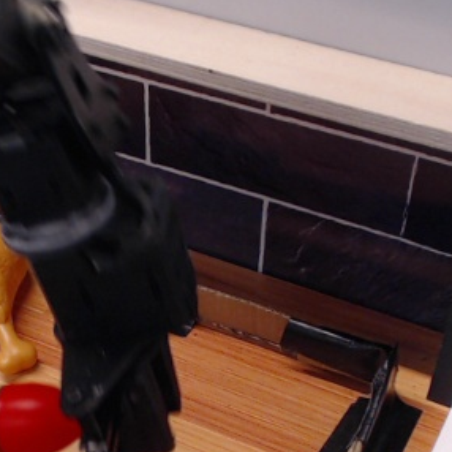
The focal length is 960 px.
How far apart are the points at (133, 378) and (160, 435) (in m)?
0.032
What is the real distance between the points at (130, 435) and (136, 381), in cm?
3.9
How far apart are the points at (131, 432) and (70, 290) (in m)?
0.070
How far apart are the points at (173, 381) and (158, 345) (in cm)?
2.3
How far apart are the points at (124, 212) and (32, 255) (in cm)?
3.2
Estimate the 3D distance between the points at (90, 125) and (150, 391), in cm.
9.9
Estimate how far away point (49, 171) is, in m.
0.294
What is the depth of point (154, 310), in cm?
32.6
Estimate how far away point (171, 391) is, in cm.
38.8
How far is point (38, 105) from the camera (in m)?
0.298
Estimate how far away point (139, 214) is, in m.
0.304
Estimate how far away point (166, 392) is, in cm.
38.8
